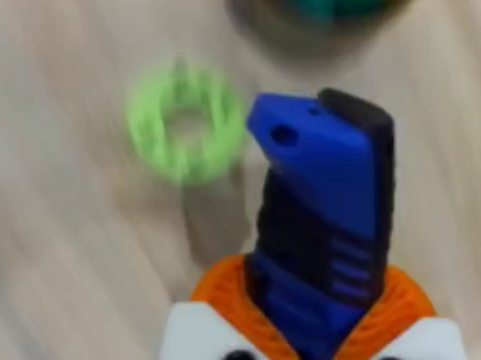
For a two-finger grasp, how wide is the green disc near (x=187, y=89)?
approximately 87 millimeters

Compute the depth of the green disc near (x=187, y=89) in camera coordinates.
approximately 368 millimeters

